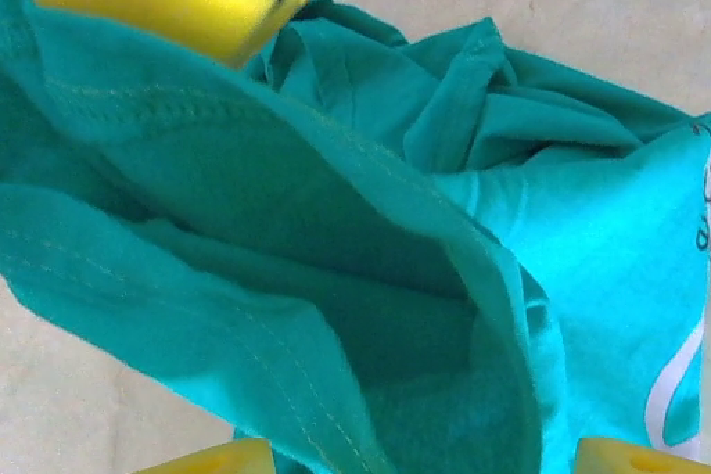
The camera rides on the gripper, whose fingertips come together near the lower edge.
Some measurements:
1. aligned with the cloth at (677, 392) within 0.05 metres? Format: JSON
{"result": false}
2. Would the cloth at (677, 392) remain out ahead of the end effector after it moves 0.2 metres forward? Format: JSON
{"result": false}
